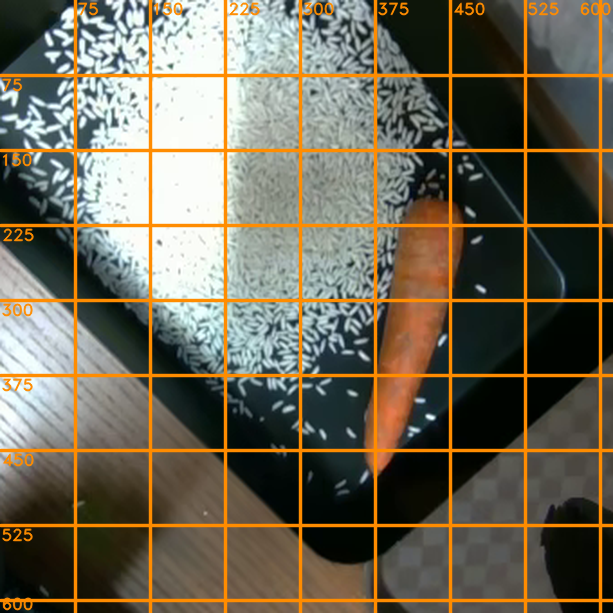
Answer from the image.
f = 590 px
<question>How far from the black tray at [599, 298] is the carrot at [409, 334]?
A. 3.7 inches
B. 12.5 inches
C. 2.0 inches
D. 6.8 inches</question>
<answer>A.</answer>
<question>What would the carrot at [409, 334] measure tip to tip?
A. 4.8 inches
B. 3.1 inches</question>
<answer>A.</answer>
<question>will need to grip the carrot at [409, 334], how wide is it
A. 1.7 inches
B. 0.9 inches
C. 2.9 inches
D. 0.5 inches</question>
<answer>B.</answer>
